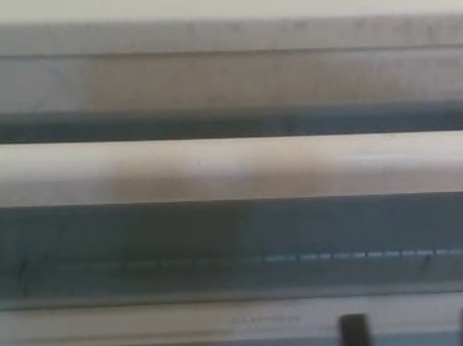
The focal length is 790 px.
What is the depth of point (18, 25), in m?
0.279
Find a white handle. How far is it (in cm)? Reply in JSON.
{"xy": [9, 175], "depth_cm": 26.7}
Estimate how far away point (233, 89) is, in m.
0.308
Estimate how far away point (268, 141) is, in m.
0.272
